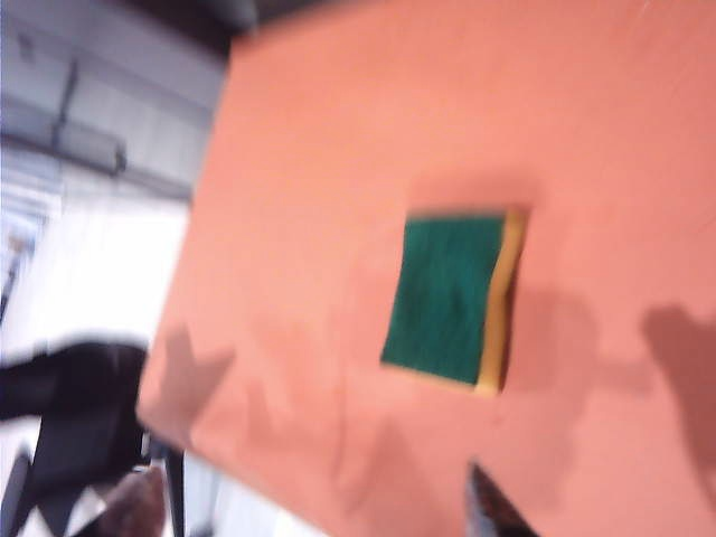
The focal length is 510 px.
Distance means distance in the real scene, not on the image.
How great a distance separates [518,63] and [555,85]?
0.04 metres

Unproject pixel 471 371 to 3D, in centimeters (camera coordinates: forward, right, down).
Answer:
(27.8, 5.9, 5.7)

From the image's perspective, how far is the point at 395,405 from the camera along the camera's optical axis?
34.1 cm

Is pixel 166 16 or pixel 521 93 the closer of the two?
pixel 521 93

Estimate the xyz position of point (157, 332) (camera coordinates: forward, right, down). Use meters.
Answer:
(0.584, -0.237, 0.075)

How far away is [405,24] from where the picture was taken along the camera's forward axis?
434mm

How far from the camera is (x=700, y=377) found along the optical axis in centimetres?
23.3

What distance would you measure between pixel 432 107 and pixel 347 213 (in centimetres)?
10.7

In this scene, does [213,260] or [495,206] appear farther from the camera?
[213,260]

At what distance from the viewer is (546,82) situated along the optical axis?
1.076 feet

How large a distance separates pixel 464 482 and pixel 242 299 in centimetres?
27.9

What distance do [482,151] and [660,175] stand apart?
113mm

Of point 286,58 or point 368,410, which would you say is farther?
point 286,58

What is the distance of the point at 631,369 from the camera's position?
253mm

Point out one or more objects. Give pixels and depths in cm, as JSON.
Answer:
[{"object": "sponge", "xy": [450, 301], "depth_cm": 30.0}, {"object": "orange table", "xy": [335, 168], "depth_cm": 44.8}]

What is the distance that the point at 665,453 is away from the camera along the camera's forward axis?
23.4 cm

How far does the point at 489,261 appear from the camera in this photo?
0.957 ft

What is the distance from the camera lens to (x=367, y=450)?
13.64 inches
